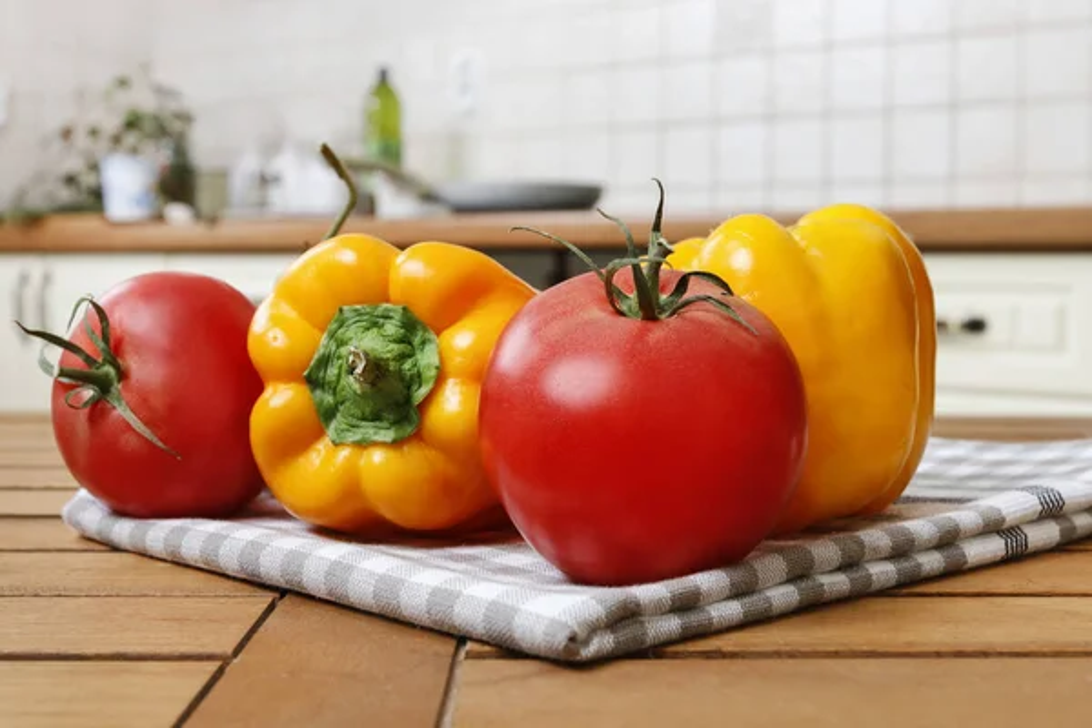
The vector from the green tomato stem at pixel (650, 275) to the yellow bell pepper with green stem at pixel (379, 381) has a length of 9.8cm.
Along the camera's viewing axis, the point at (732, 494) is 49.7cm out.
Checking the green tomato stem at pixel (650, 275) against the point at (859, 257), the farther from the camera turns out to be the point at (859, 257).
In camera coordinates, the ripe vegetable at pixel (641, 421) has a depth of 49.1cm.
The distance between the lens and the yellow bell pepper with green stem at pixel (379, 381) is 55.9cm.
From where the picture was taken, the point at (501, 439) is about 51.3cm away.
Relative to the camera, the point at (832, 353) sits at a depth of 56.6cm.
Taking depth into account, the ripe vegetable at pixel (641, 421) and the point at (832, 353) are 9.8cm apart.
